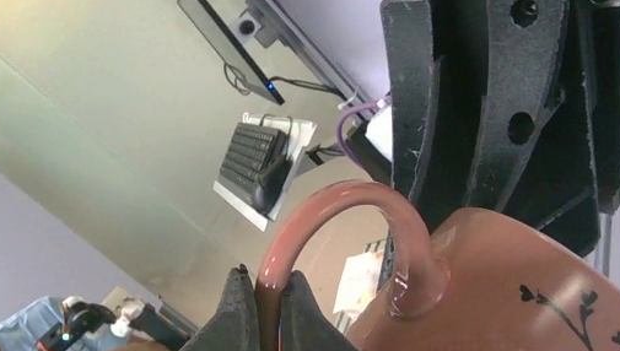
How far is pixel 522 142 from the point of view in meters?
0.17

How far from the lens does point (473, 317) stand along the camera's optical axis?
12.6cm

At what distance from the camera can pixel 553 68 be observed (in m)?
0.16

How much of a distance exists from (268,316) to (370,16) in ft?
2.44

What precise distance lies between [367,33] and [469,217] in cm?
70.8

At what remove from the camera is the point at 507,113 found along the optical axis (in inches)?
6.59

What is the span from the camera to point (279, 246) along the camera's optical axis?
0.399ft

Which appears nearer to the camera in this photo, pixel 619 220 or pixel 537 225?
pixel 537 225

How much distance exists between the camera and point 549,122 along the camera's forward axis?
181 mm

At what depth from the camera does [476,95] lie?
182 millimetres

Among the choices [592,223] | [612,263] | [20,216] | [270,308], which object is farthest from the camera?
[20,216]

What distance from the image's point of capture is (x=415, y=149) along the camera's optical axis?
0.620ft

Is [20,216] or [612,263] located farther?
[20,216]

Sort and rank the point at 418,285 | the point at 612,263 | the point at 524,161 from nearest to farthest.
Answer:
the point at 418,285, the point at 524,161, the point at 612,263

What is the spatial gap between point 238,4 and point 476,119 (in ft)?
2.39

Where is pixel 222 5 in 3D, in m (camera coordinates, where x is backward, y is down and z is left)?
(-0.845, -0.266, 0.139)

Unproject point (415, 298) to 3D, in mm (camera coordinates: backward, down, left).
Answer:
(-129, 30, -26)

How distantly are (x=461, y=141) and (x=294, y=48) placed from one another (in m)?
0.70

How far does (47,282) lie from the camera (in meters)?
1.81

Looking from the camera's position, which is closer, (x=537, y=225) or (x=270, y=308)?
(x=270, y=308)

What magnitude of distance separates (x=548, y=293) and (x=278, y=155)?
2.586 feet

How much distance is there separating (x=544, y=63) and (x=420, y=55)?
4.0 centimetres

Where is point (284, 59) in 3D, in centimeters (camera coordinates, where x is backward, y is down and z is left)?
(-87.8, -18.8, 4.4)
